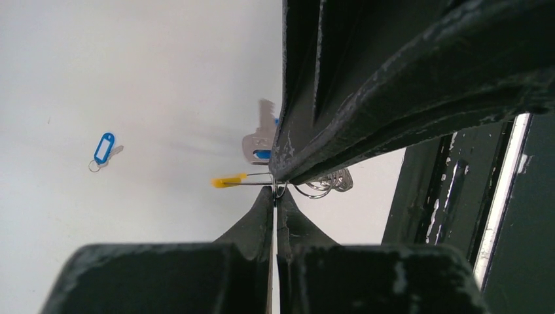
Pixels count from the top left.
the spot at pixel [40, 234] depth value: 45 cm.
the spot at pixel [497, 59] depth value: 4 cm.
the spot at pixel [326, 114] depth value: 8 cm.
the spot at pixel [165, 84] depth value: 39 cm.
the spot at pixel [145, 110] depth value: 40 cm.
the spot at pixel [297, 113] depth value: 10 cm.
